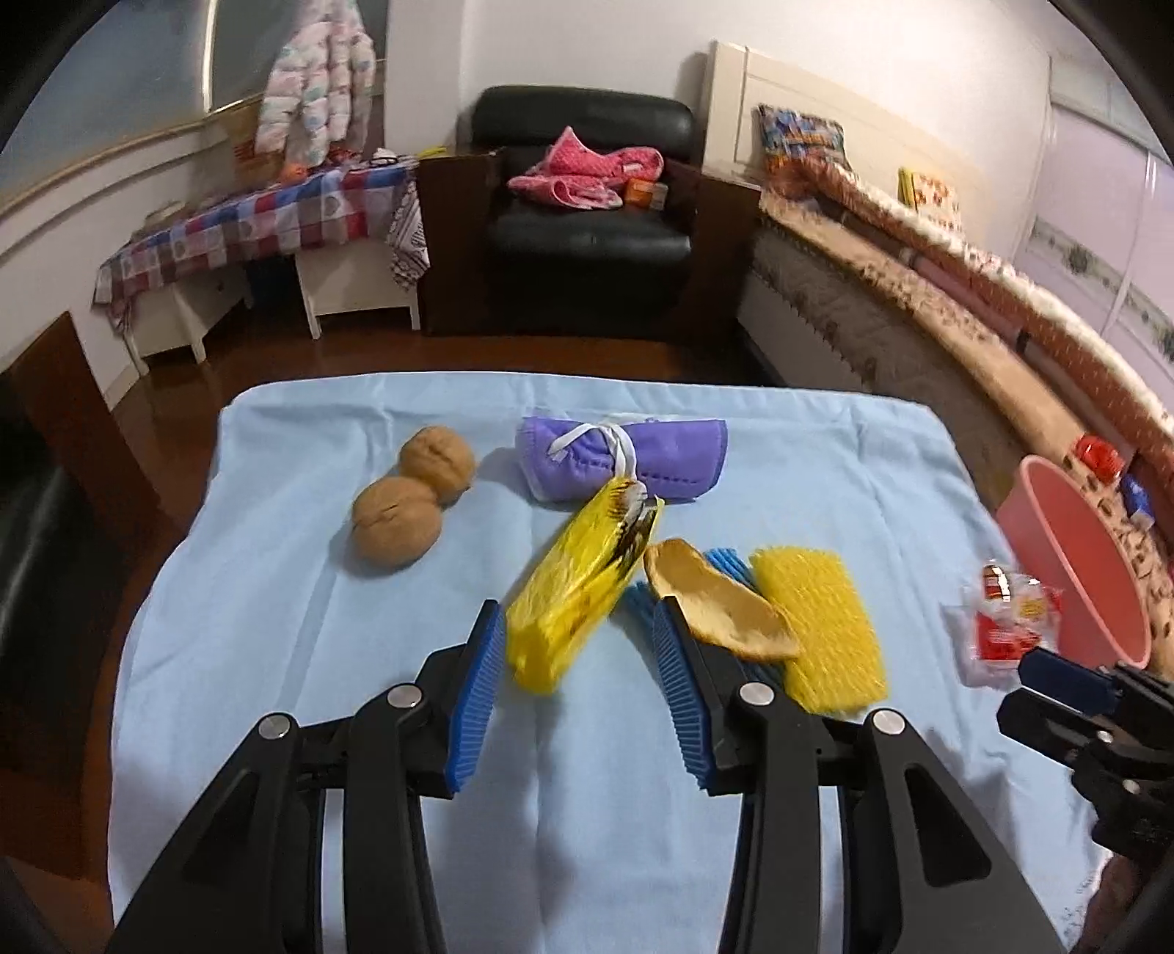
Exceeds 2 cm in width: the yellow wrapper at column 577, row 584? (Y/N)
Y
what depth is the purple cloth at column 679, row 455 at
20.6 cm
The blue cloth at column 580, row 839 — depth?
11.8 cm
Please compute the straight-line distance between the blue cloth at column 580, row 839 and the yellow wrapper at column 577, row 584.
8.9 cm
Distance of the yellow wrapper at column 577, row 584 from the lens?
15.0 cm
